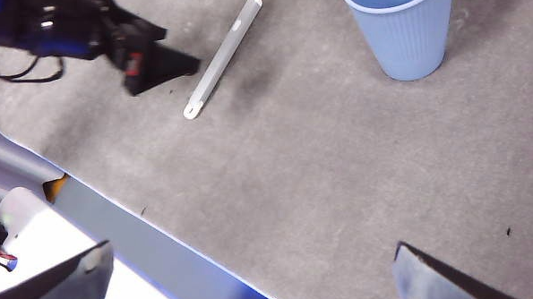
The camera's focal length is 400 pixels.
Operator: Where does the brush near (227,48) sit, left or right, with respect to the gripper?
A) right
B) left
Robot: B)
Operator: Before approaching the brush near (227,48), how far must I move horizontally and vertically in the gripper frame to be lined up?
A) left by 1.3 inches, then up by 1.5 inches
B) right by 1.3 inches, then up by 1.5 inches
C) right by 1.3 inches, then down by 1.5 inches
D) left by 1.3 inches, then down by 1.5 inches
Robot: A)
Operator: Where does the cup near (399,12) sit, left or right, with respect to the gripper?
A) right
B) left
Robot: A)
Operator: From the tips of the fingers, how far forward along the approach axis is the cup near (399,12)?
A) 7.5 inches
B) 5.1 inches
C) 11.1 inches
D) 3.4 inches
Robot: A)
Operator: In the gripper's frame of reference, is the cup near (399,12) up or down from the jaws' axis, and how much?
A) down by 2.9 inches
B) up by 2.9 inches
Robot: B)
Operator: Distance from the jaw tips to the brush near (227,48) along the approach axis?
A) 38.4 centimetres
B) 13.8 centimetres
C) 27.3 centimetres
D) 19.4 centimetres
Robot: A)
